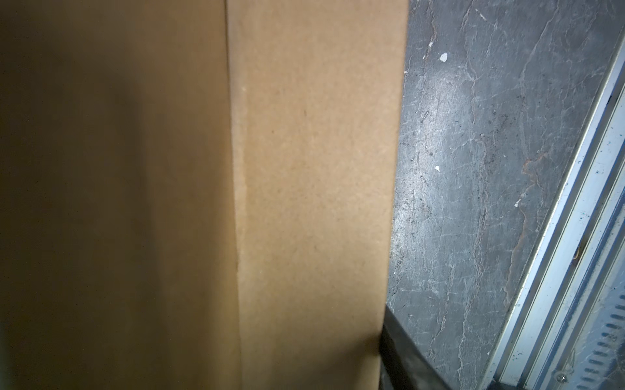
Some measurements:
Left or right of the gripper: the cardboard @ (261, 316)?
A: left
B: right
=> A
